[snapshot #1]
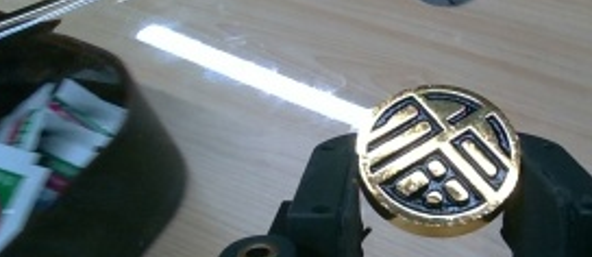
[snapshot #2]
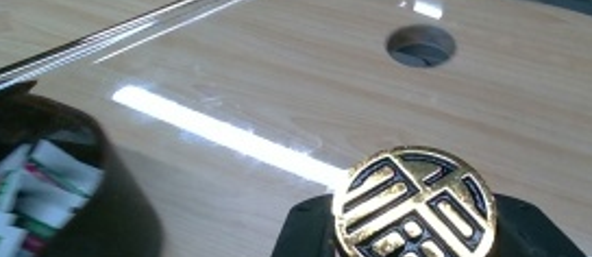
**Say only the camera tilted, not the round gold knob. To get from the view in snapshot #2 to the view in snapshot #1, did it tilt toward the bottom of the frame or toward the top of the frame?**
toward the bottom of the frame

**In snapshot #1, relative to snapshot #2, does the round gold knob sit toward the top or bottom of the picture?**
top

